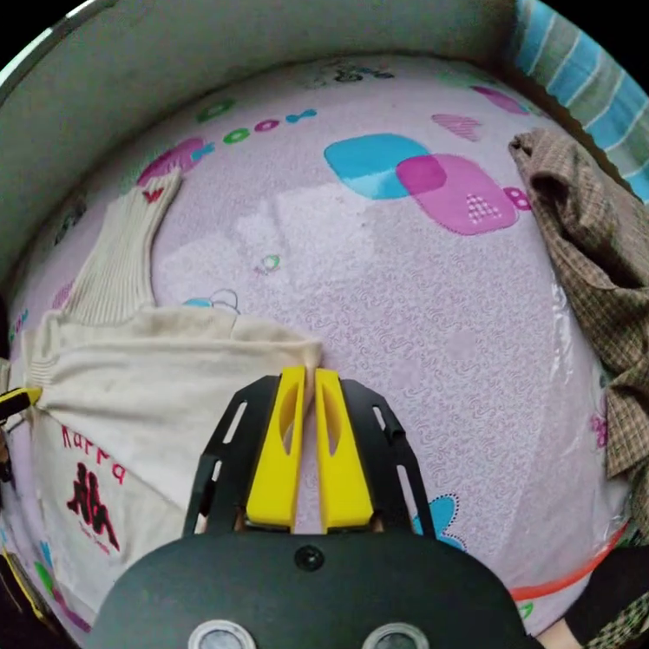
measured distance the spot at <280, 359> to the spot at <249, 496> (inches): 4.7
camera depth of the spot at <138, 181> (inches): 11.2
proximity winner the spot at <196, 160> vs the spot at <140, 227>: spot at <140, 227>
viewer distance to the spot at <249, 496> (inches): 2.1
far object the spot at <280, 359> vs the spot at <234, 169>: spot at <234, 169>
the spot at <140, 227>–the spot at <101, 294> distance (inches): 3.6
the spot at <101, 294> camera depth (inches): 8.4
